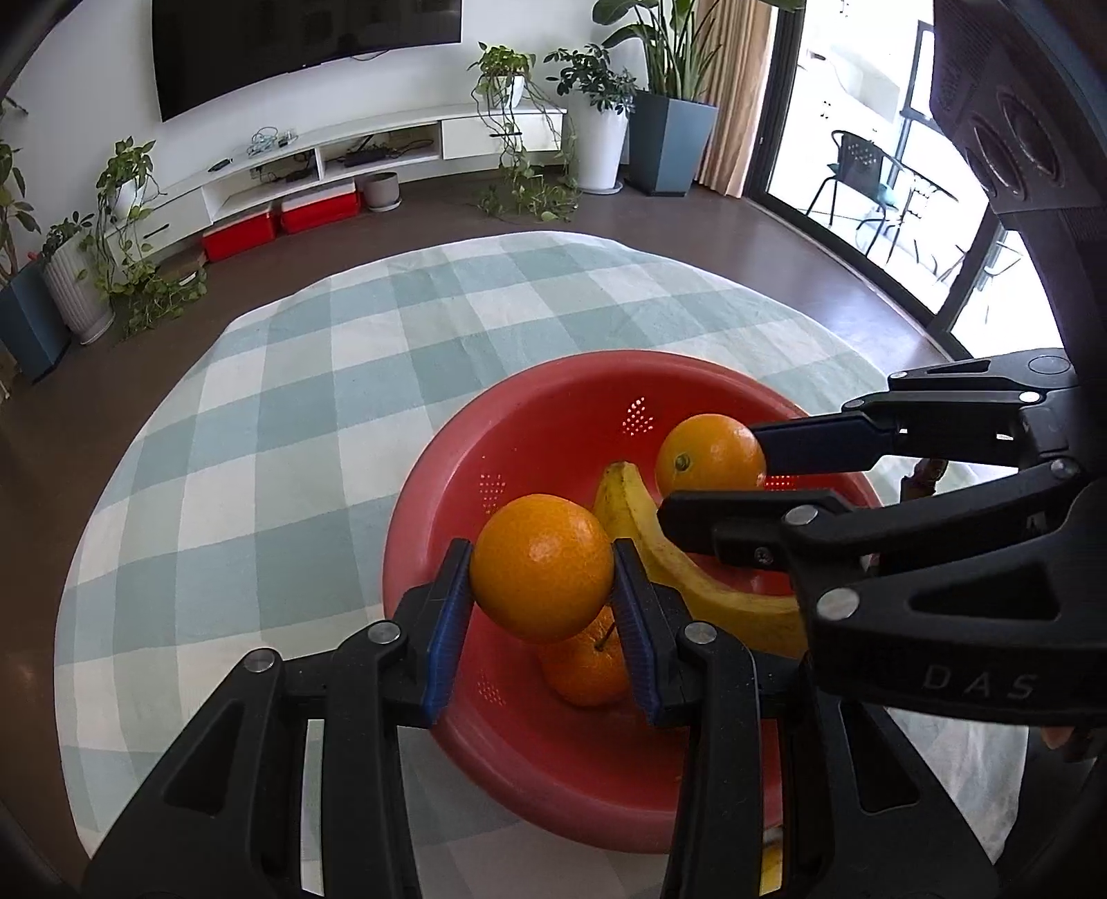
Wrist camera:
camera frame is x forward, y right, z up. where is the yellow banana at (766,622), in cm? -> (11.6, 7.4, -5.8)
